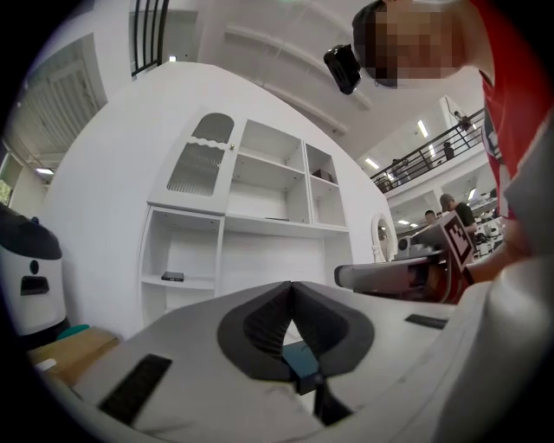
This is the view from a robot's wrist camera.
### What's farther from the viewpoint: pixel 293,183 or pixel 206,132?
Pixel 293,183

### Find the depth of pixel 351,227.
108.6 cm

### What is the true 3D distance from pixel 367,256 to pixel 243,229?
113.6 cm

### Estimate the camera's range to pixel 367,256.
107.2 cm

